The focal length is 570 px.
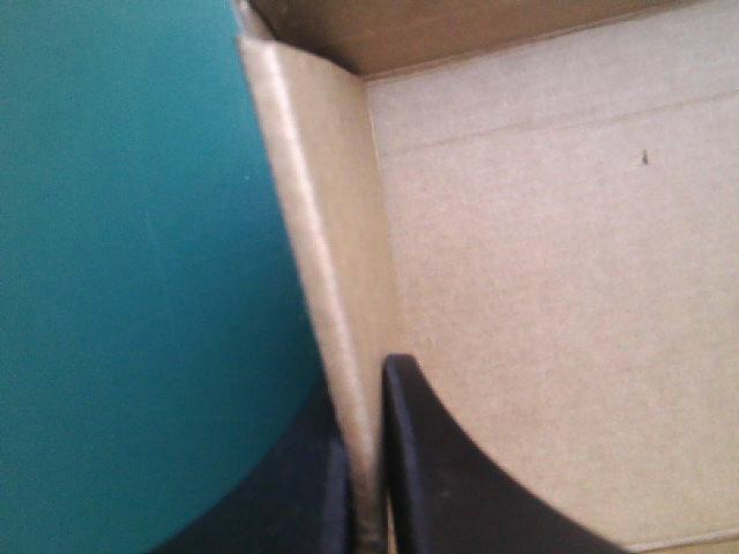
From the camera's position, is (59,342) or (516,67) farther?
(59,342)

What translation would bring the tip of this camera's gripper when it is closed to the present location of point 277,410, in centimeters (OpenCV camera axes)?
(-3.5, 3.0, 9.6)

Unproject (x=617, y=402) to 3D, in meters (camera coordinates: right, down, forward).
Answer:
(0.080, 0.049, 0.183)

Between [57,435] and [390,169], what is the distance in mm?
164

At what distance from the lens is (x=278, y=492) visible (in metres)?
0.071

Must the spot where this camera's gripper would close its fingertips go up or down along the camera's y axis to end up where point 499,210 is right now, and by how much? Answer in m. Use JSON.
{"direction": "up", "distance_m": 0.044}

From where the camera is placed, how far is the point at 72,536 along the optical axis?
0.223 m

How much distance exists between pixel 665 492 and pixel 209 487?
0.524 ft

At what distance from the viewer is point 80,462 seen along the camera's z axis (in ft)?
0.727

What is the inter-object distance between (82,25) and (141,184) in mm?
63

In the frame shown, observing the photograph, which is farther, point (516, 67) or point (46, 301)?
point (46, 301)

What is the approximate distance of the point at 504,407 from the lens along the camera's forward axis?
18.5 cm

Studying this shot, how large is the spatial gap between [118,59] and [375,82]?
104mm

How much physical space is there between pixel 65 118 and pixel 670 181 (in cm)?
21.3

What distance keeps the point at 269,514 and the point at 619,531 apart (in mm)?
164

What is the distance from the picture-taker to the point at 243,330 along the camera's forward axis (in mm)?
216

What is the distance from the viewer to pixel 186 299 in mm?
217

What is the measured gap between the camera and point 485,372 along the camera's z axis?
18.5 cm

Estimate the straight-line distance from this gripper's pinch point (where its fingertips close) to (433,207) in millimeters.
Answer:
79

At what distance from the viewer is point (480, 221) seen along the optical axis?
182mm

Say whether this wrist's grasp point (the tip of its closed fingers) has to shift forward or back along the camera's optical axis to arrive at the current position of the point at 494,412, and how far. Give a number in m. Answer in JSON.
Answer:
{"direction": "forward", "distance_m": 0.065}

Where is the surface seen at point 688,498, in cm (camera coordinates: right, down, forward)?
(10.4, 8.0, 18.5)

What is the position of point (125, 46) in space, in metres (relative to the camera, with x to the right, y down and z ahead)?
(-0.089, -0.075, 0.215)

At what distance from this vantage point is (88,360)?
0.722 feet
